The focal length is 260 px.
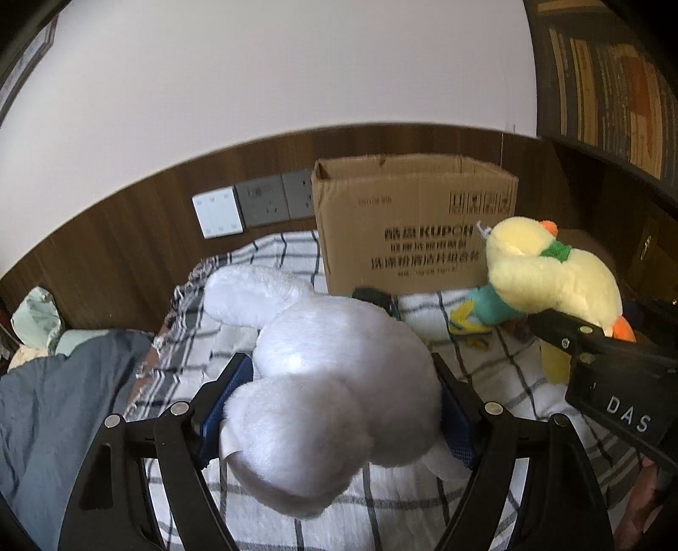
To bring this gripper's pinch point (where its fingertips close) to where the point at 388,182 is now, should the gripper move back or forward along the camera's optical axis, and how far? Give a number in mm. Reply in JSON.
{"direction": "forward", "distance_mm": 99}

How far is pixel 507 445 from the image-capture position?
0.051m

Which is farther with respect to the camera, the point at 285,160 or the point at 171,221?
the point at 171,221

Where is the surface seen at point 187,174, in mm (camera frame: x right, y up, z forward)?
(-270, 208, 389)

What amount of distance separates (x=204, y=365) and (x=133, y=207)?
15.89 inches

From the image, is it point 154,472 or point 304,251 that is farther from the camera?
point 304,251

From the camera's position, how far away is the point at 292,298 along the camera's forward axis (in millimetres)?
116

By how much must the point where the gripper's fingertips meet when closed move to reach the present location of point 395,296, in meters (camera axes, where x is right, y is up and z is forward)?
(0.074, 0.024, 0.182)

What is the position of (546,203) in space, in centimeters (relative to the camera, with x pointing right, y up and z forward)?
(47.7, 19.1, 42.3)

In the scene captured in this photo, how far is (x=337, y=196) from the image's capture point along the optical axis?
238mm

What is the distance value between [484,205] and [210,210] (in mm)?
435

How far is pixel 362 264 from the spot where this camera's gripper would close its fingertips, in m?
0.168

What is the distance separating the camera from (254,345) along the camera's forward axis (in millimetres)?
281

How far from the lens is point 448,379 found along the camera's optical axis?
0.087 meters

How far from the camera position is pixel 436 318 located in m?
0.279

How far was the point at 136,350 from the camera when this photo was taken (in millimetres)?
503

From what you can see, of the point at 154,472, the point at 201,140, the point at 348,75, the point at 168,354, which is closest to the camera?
the point at 154,472

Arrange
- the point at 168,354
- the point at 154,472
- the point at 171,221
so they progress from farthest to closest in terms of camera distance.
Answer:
the point at 171,221, the point at 168,354, the point at 154,472

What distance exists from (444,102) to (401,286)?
36.3cm

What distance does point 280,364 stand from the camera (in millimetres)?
81

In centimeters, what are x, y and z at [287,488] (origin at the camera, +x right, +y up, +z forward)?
(-1.2, -5.2, 5.2)

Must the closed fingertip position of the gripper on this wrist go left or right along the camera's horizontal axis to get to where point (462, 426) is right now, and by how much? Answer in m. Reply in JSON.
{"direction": "right", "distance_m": 0.041}

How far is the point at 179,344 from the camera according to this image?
306 mm

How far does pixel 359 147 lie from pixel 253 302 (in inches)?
14.36

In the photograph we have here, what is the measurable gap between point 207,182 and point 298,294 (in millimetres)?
407

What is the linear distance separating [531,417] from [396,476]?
13.2 cm
